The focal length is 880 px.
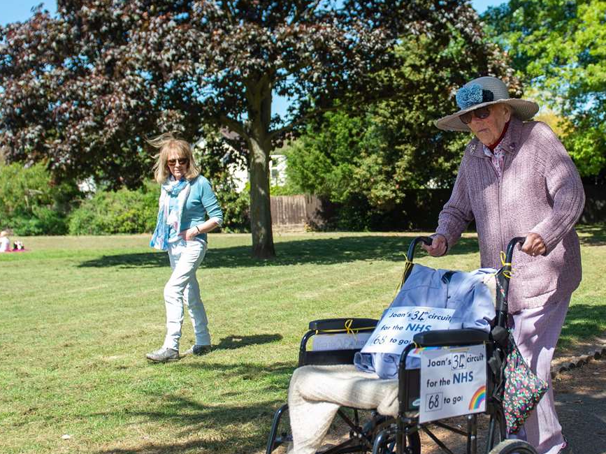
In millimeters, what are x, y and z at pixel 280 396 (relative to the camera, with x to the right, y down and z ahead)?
(-159, 1252, 6597)

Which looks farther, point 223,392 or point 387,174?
point 387,174

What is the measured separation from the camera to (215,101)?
21.6 m

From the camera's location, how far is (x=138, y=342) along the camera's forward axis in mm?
9406

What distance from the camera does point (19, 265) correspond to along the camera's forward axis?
22.5 m

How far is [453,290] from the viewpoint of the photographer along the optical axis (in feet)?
14.0

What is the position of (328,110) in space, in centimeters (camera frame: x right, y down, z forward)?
(73, -324, 2447)

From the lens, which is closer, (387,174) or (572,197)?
(572,197)

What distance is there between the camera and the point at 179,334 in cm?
840

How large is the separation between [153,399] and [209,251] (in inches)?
774

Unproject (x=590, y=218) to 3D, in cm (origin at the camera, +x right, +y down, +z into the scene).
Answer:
(1334, -37, 3995)

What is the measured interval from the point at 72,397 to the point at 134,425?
1.05 metres

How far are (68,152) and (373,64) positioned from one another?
723 centimetres

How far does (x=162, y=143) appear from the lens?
8561 millimetres

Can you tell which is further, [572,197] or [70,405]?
[70,405]

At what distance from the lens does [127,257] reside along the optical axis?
2482cm

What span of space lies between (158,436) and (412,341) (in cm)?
249

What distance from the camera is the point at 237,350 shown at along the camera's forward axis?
869 cm

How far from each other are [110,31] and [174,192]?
13468mm

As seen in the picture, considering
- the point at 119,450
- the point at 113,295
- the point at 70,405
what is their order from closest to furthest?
the point at 119,450, the point at 70,405, the point at 113,295

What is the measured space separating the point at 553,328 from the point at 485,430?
1.44 metres

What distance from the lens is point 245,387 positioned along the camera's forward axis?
7.01 meters

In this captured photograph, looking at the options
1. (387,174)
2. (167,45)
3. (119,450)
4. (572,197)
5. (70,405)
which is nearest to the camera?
(572,197)
